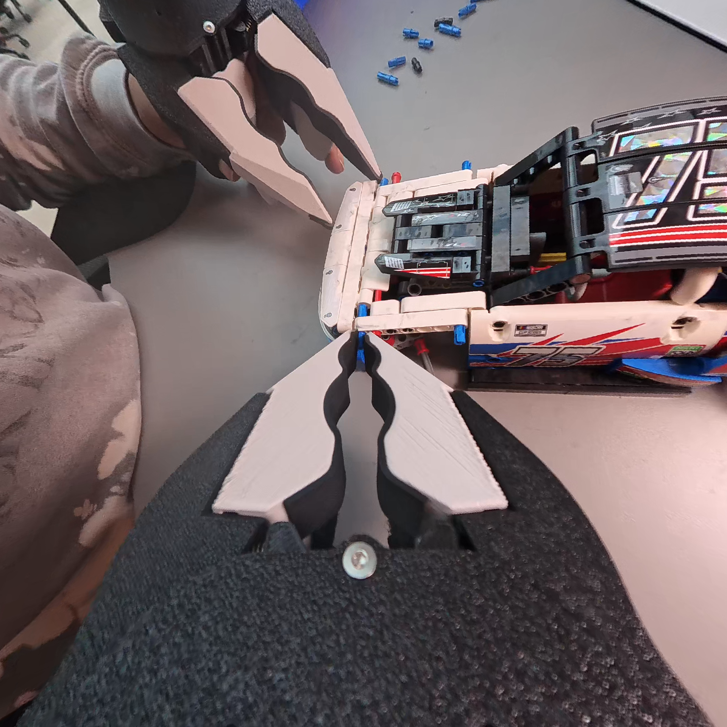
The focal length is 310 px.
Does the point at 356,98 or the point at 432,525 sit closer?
the point at 432,525

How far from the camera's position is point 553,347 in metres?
0.135

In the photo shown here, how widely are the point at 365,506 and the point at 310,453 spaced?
0.358 feet

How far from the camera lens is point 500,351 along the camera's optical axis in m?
0.144

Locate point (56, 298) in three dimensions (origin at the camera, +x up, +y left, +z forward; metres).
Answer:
(0.048, 0.228, 0.226)

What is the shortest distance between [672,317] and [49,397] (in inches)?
12.61

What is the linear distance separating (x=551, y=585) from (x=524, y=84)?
1.054 ft

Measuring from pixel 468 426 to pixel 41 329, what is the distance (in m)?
0.273

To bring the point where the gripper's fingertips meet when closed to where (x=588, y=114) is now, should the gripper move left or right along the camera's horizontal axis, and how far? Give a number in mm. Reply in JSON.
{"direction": "right", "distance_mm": 153}

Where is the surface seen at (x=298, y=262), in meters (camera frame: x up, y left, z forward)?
(0.079, 0.051, 0.239)

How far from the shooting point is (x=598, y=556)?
0.056m

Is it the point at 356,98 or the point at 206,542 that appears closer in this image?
the point at 206,542

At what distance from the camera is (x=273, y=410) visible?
0.290ft

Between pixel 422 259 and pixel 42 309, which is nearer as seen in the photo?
pixel 422 259

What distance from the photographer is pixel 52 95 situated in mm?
245

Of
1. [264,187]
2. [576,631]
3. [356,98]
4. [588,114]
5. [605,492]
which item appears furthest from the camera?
[356,98]

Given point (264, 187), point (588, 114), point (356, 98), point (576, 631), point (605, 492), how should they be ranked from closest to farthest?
point (576, 631) → point (605, 492) → point (264, 187) → point (588, 114) → point (356, 98)

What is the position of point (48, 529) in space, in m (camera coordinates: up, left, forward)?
(-0.097, 0.184, 0.179)

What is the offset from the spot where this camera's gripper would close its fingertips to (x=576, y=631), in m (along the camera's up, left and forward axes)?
(-0.053, -0.031, -0.109)

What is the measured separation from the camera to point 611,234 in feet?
0.350

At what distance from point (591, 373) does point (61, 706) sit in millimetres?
195

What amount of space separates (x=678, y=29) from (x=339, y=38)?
0.951 feet

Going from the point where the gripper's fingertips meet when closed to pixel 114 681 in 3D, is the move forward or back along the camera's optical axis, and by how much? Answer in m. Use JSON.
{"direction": "back", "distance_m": 0.113}

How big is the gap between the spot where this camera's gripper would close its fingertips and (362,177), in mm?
168

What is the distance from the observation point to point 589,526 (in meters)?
0.061

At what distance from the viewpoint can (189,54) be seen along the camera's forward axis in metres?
0.161

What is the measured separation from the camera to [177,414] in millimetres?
225
